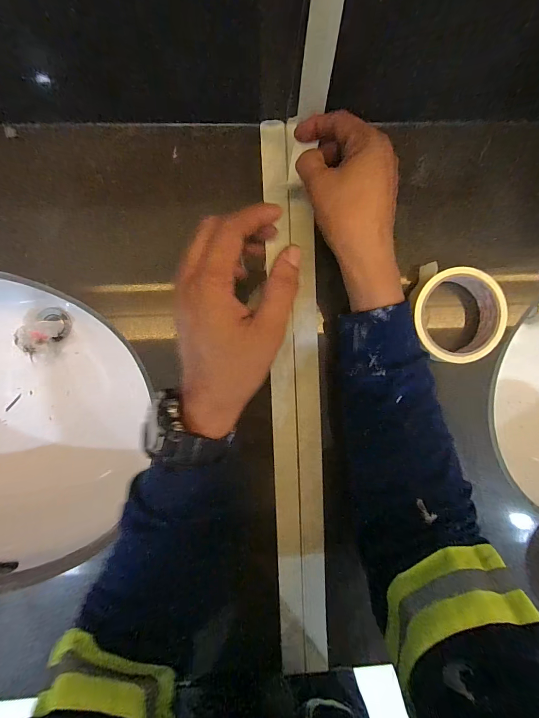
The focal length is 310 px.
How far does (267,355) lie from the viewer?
0.703ft

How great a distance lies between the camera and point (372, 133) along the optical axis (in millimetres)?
238

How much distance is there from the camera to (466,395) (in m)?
0.361

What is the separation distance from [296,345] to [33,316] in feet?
1.450

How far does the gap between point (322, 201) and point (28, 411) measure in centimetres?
52.4

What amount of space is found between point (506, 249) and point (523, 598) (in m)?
0.380

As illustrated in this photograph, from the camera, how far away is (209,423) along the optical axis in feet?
0.737

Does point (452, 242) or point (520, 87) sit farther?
point (452, 242)

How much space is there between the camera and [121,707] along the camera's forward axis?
0.692 feet

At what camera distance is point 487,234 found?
41.3 cm

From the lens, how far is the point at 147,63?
364mm

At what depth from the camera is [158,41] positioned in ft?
1.161

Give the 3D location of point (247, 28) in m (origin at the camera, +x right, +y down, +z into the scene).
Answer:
(-0.025, -0.375, 0.354)

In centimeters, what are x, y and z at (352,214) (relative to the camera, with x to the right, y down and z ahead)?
(6.4, -11.2, 24.1)

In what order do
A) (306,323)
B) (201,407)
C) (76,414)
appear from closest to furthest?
(201,407) < (306,323) < (76,414)

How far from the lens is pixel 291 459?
331 mm

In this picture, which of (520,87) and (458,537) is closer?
(458,537)

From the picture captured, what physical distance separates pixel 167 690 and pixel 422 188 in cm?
62.0

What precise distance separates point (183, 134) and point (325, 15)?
0.157 metres

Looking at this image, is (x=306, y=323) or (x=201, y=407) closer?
(x=201, y=407)

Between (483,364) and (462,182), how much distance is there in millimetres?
245

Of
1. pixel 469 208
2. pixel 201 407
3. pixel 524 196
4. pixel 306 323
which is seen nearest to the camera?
pixel 201 407

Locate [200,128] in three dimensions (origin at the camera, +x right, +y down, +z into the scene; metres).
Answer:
(-0.068, -0.227, 0.307)
